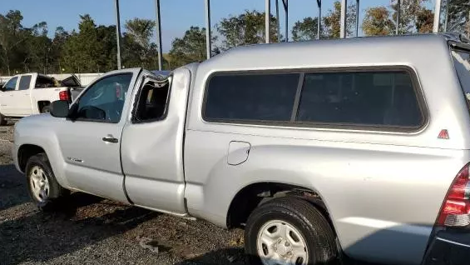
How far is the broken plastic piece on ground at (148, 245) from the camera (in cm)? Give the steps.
Opposite edges: (138, 240), (159, 250)
True span ≈ 25.2 cm
Apparent span = √((159 − 138)² + (250 − 240)²) = 23 px
Focal length ≈ 420 px
Distance = focal length × true span ÷ apparent span = 420 × 25.2 ÷ 23 = 460.2 cm
